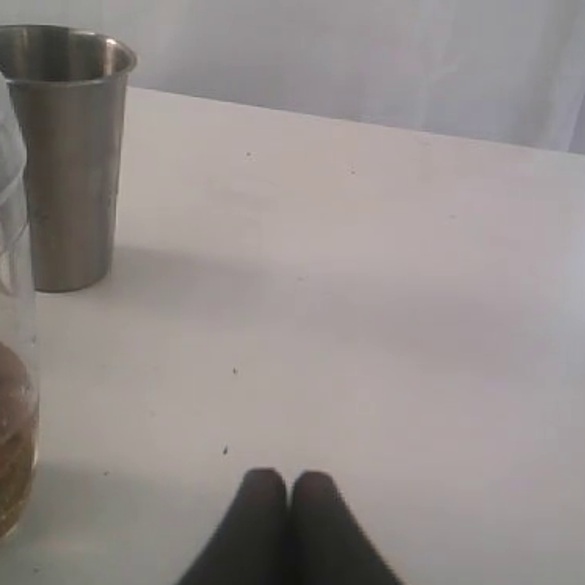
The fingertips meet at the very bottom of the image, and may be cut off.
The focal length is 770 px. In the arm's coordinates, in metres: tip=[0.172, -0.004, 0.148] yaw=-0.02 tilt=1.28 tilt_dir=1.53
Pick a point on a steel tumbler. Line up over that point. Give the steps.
Steel tumbler: at (71, 149)
Where the gripper would land: below the picture
Offset right in the picture ≈ -0.096 m
Offset up in the picture ≈ 0.288 m
Picture right, in the arm's axes = (cos(yaw), sin(yaw)) = (cos(-0.02), sin(-0.02)) = (1.000, -0.020)
Picture up, in the arm's axes = (-sin(yaw), cos(yaw)) = (0.020, 1.000)
Move = offset right · picture right + offset up · picture up = -0.096 · (1.000, -0.020) + 0.288 · (0.020, 1.000) = (-0.090, 0.290) m
Target = tip + move = (0.172, -0.004) + (-0.090, 0.290) = (0.082, 0.286) m
Distance to move = √((-0.090)² + 0.290²) = 0.304 m
Lined up before the move (within 0.02 m)? 0.304 ≥ 0.02, so no
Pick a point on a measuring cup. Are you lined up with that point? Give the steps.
Measuring cup: at (69, 181)
Where the gripper would land: below the picture
Offset right in the picture ≈ -0.099 m
Offset up in the picture ≈ 0.291 m
Picture right, in the arm's axes = (cos(yaw), sin(yaw)) = (cos(-0.02), sin(-0.02)) = (1.000, -0.020)
Picture up, in the arm's axes = (-sin(yaw), cos(yaw)) = (0.020, 1.000)
Move = offset right · picture right + offset up · picture up = -0.099 · (1.000, -0.020) + 0.291 · (0.020, 1.000) = (-0.093, 0.293) m
Target = tip + move = (0.172, -0.004) + (-0.093, 0.293) = (0.079, 0.289) m
Distance to move = √((-0.093)² + 0.293²) = 0.307 m
Lined up (within 0.02 m)? 0.307 ≥ 0.02, so no
